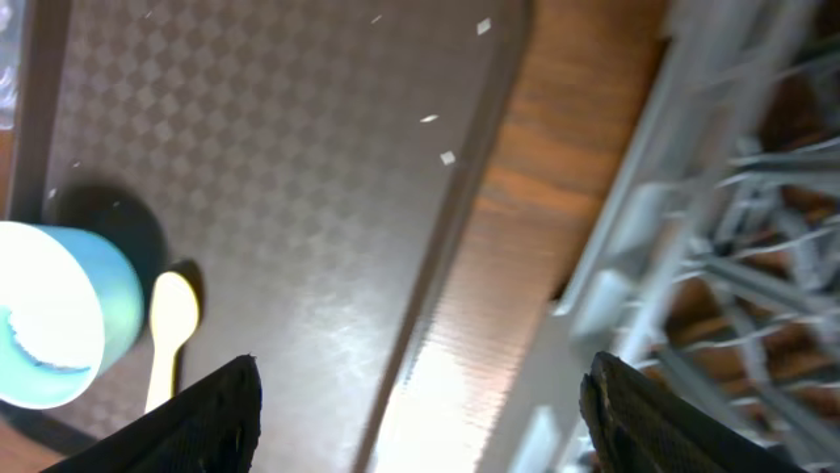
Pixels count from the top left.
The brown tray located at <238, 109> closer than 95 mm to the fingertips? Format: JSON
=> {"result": false}
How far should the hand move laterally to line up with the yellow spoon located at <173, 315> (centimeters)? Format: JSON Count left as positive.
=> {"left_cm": 16.8}
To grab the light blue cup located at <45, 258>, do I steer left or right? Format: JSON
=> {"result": "left"}
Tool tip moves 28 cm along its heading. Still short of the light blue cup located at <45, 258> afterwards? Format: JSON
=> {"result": false}
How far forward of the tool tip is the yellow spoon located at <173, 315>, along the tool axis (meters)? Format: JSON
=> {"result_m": 0.170}
